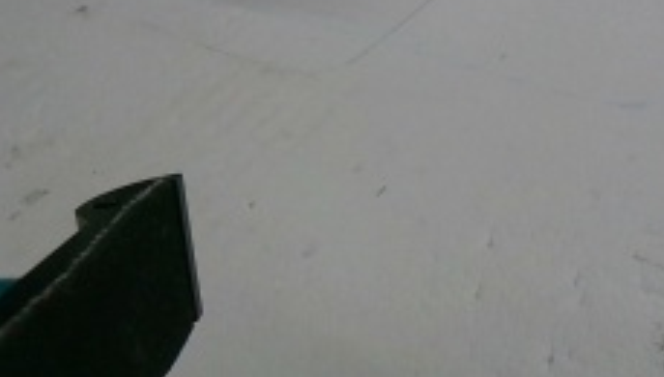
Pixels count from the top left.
- What depth does the camera see the point at column 311, row 13 at, in metres? Return JSON.
- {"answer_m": 0.307}
- What's the camera depth reading for the point at column 424, row 1, in metres? Return JSON.
- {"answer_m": 0.296}
- Give me the depth of the point at column 563, row 256. (in metres) Return JSON.
- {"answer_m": 0.179}
- Identify the one closer to the camera: the point at column 158, row 15 or the point at column 421, row 129. Return JSON.
- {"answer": "point at column 421, row 129"}
- The point at column 236, row 7 — depth, in metres? Return JSON.
- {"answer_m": 0.324}
